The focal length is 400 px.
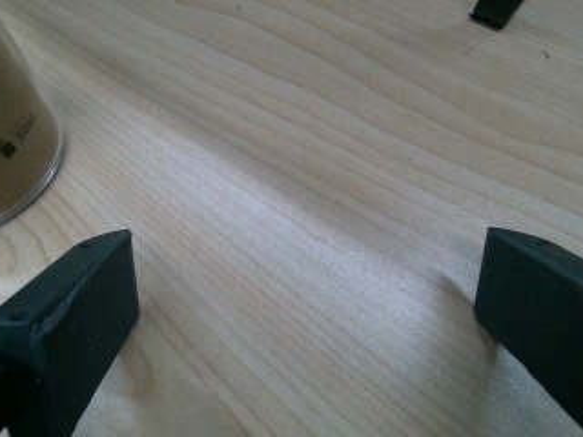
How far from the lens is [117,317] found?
78 mm

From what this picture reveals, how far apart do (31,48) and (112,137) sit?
0.228 ft

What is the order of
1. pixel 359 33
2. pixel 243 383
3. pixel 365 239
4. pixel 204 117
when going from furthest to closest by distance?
pixel 359 33, pixel 204 117, pixel 365 239, pixel 243 383

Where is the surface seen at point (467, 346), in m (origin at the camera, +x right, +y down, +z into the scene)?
(0.049, 0.036, 0.114)

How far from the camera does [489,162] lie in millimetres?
145

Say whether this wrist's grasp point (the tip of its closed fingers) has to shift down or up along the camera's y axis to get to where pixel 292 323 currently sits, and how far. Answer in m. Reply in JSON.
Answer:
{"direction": "down", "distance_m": 0.024}

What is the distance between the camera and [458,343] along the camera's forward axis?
0.375ft

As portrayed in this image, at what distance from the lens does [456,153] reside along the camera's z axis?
14.7 centimetres

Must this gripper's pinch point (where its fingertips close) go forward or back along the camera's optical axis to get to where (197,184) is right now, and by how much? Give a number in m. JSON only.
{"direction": "forward", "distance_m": 0.024}

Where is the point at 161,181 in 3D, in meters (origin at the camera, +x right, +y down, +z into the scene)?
(-0.046, -0.013, 0.137)

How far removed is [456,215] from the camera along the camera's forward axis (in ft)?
0.440

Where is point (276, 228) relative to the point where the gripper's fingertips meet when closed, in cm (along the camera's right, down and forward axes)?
(-0.8, -0.3, 1.7)

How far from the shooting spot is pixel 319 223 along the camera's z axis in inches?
5.16

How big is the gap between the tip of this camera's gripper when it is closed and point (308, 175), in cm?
3.5

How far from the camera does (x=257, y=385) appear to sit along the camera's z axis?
0.350ft

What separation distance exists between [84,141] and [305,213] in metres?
0.087

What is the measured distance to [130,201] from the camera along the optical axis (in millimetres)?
133

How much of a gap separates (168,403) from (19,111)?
0.097 meters

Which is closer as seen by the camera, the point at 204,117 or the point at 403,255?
the point at 403,255

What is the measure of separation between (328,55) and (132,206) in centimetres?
10.3

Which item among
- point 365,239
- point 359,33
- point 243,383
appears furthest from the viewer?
point 359,33

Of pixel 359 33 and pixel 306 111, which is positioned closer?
pixel 306 111

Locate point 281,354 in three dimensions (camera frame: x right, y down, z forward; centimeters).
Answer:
(-0.3, 3.8, 11.1)

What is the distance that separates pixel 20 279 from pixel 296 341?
8.7cm

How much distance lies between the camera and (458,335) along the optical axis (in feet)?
0.378

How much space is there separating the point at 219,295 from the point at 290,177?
4.8 cm

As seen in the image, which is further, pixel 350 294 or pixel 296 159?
pixel 296 159
